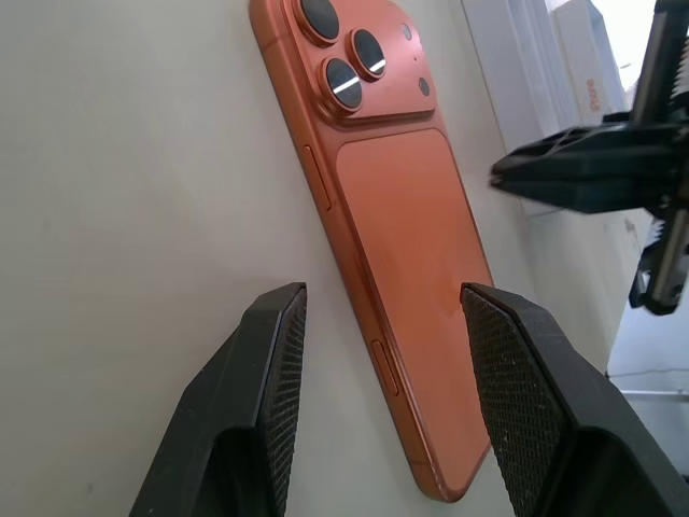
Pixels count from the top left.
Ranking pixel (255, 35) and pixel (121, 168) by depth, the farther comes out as pixel (255, 35).
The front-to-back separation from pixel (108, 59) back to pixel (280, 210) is 26 millimeters.
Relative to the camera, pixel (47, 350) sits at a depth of 70 millimeters.
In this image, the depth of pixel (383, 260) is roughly 124 millimeters.
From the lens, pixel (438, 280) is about 144 millimeters away.
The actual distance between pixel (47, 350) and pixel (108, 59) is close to 59 millimeters.
